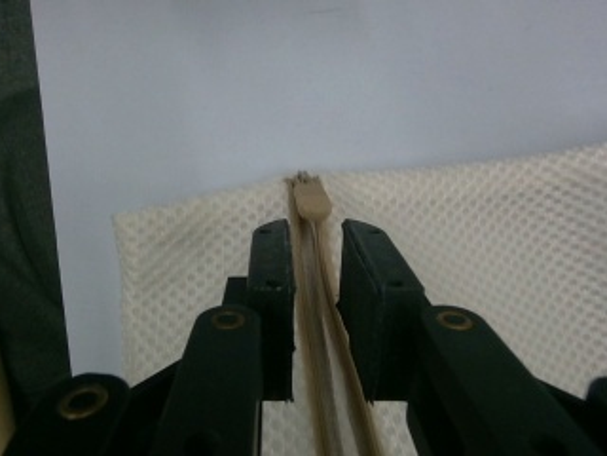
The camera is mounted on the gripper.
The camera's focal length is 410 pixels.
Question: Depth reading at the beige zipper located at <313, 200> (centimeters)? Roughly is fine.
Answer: 14cm

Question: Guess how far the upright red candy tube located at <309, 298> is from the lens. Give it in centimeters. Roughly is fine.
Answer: not in this picture

